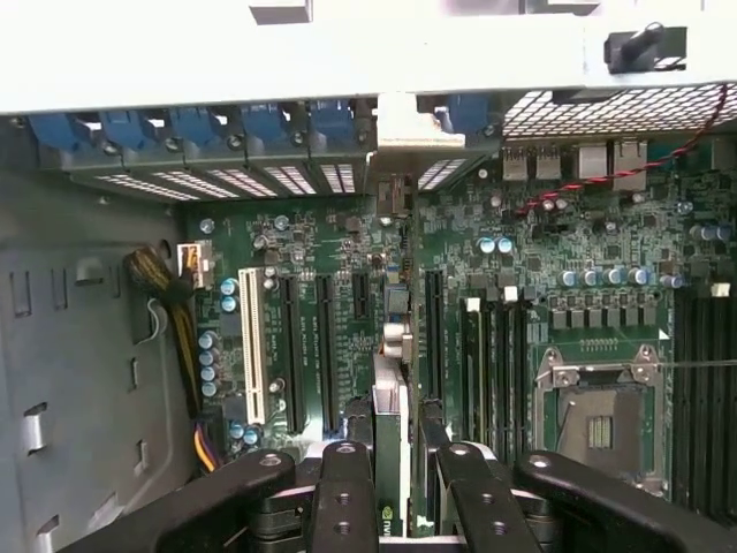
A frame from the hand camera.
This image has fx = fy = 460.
The spot at (514,195): more than 55cm from the lens or not? -> No
Could you tell me how far apart the spot at (174,381) and the spot at (514,195) really are? Use cm. -> 21.3cm
For this image, is the spot at (214,425) less than 10cm away from the camera? -> No
In terms of distance to the camera, which is greater: the spot at (500,430) or the spot at (350,452)? -> The spot at (500,430)
Distance, the spot at (560,341) to the spot at (350,452)? Use cm. -> 19.2cm
